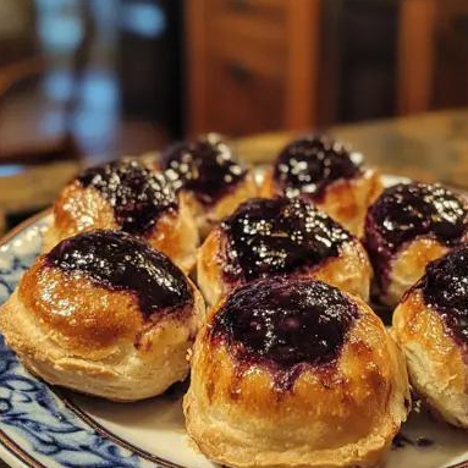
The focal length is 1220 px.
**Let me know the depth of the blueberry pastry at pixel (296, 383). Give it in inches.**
14.7 inches

